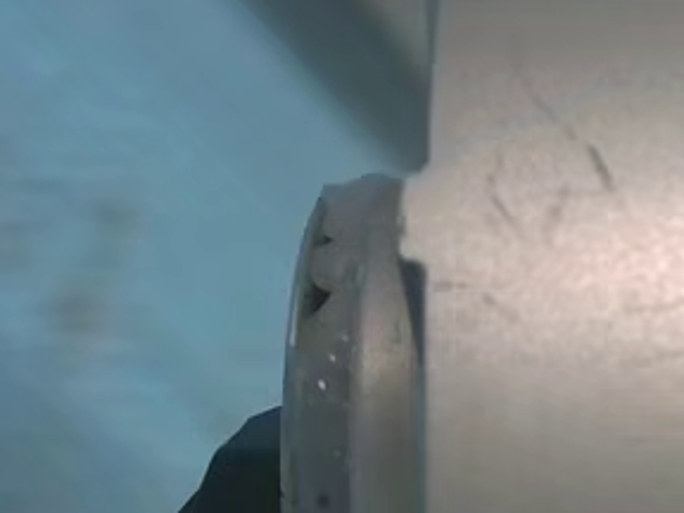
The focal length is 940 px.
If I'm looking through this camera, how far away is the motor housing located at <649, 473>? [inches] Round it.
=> I'd estimate 2 in.
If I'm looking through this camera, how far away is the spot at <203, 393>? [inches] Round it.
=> I'd estimate 10 in.
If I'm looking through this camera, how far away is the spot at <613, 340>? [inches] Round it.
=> I'd estimate 2 in.
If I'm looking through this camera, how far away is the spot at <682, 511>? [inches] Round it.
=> I'd estimate 2 in.
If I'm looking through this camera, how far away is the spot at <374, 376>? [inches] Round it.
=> I'd estimate 3 in.
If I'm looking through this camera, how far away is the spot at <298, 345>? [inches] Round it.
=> I'd estimate 3 in.
